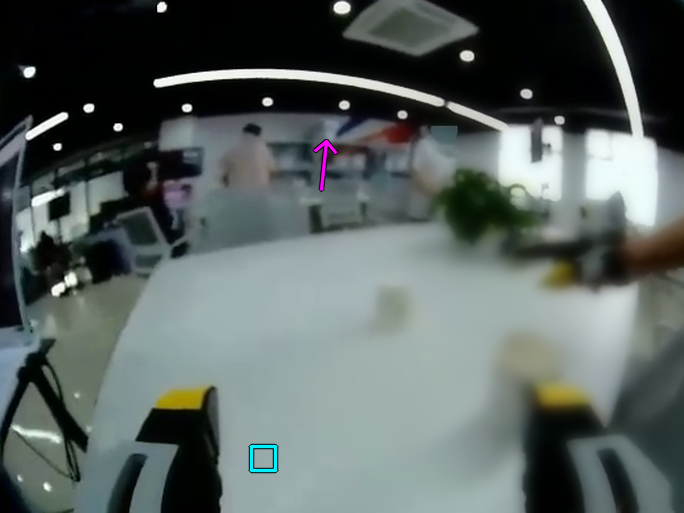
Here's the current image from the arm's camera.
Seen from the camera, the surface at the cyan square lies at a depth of 20.7 cm.
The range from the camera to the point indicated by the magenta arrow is 523.5 cm.
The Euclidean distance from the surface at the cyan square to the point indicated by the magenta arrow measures 567.0 cm.
